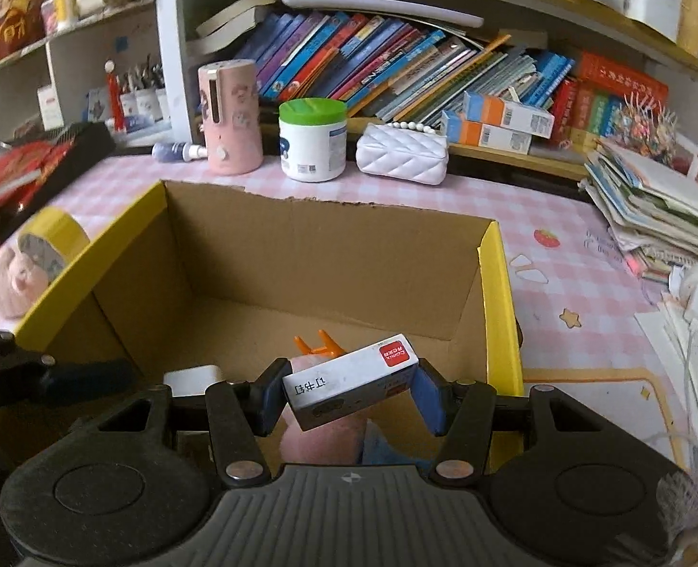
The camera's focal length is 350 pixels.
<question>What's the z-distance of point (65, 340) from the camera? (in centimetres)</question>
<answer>around 16.4 centimetres</answer>
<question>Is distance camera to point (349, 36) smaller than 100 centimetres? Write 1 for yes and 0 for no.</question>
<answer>1</answer>
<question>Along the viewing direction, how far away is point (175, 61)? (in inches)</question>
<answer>around 18.0 inches</answer>
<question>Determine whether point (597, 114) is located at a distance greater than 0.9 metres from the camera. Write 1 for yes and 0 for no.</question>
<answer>0</answer>
